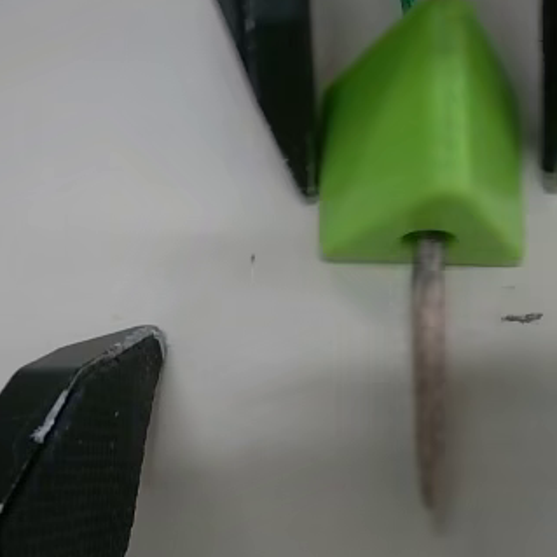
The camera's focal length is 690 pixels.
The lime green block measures 2.9 cm across.
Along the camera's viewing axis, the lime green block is 8.3 cm out.
